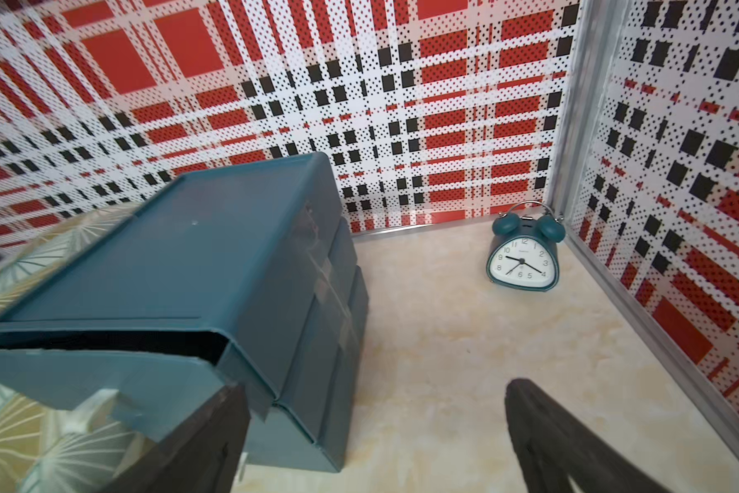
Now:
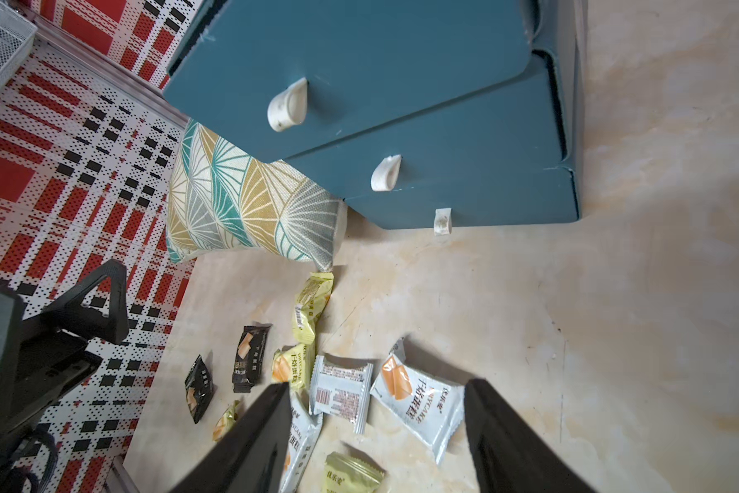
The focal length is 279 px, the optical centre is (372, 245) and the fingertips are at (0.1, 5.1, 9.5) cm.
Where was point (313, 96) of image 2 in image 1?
[123, 395]
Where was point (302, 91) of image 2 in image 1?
[110, 402]
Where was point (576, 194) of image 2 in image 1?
[332, 460]
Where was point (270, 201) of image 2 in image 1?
[39, 432]
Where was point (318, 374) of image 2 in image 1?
out of view
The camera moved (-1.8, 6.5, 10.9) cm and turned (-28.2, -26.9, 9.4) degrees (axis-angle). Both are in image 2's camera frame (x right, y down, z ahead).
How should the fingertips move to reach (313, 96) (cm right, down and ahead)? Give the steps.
Same point in image 1: (123, 395)
Lens distortion: small, but non-square pixels can throw off triangulation
Depth ≈ 13.7 cm
Right of the camera ≈ -2.9 cm
Down from the camera ≈ -6.8 cm
Offset = (right, down, depth) - fingertips = (-2.9, -6.8, 13.7) - (0.1, 5.1, 9.5) = (-3.0, -11.9, 4.2) cm
Between the fingers? no
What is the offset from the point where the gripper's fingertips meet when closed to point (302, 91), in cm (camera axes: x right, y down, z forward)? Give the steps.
Same point in image 1: (110, 402)
Lens distortion: small, but non-square pixels can throw off triangulation
Depth ≈ 12.7 cm
Right of the camera ≈ -3.2 cm
Down from the camera ≈ -6.5 cm
Offset = (right, down, depth) - fingertips = (-3.2, -6.5, 12.7) - (0.1, 5.1, 9.5) = (-3.3, -11.6, 3.2) cm
Between the fingers? no
